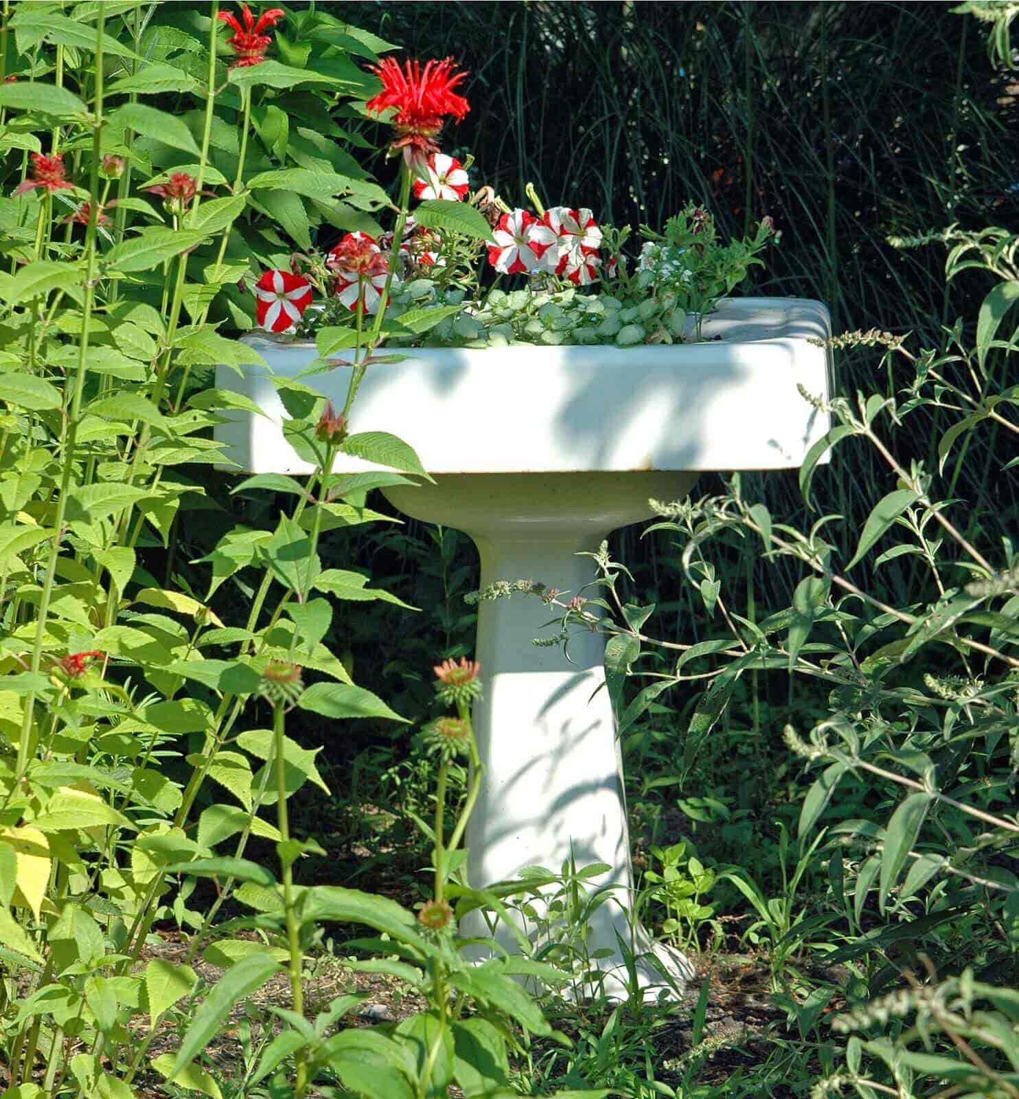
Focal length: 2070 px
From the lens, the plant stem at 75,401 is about 1.86 metres away.
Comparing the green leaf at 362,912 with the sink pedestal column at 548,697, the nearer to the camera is the green leaf.
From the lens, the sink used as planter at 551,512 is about 2.40 metres away.
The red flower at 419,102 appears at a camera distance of 1.76 metres.
